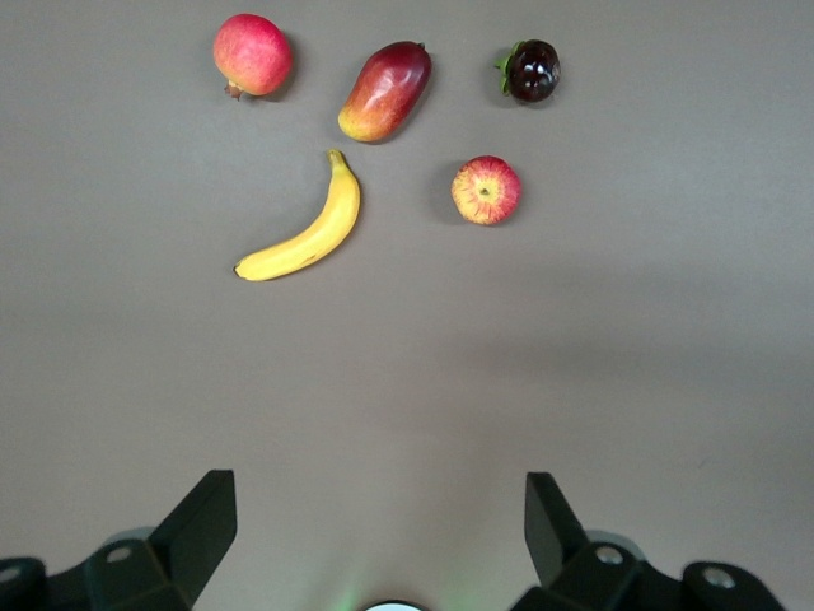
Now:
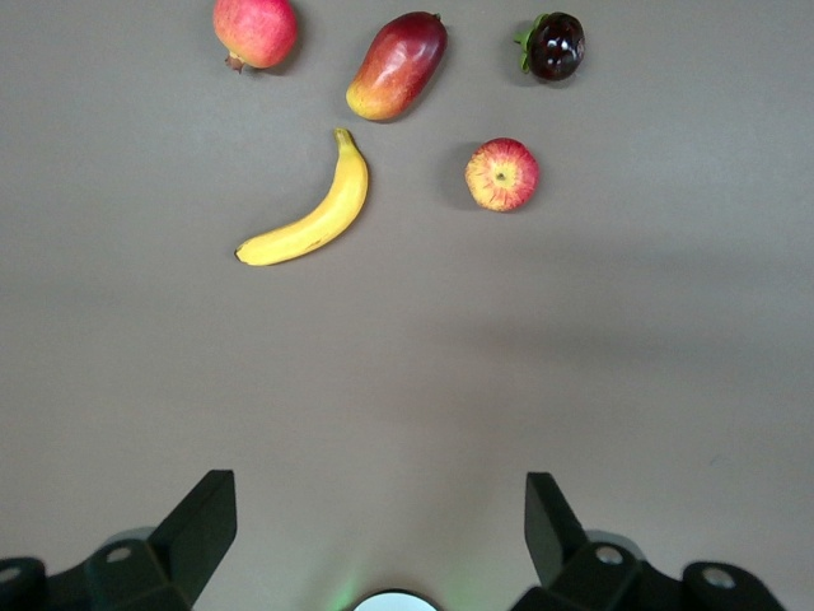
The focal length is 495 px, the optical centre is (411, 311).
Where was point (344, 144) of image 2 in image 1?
[336, 164]
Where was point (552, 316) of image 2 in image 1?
[539, 324]
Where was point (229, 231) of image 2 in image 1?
[228, 248]
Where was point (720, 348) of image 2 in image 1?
[702, 352]
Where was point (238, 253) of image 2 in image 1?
[237, 270]
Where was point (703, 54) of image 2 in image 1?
[672, 75]
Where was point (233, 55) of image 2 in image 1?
[232, 84]
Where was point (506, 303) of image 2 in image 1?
[495, 313]
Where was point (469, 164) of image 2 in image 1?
[455, 181]
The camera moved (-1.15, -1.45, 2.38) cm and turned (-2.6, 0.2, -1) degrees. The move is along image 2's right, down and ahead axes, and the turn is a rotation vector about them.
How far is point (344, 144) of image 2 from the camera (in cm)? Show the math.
Match in image 1: (336, 164)
Lens distortion: small
Corrected for the turn = (336, 164) rotated by (2.6, -0.2, 1) degrees = (336, 138)
Shift in x = 336 - 344 = -8 px, too small to triangulate
Estimated depth ≈ 54.2 cm
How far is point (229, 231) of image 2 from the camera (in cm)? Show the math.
Match in image 1: (228, 248)
Lens distortion: small
Corrected for the turn = (228, 248) rotated by (2.6, -0.2, 1) degrees = (226, 222)
Shift in y = 222 - 231 = -9 px, too small to triangulate
Estimated depth ≈ 59.2 cm
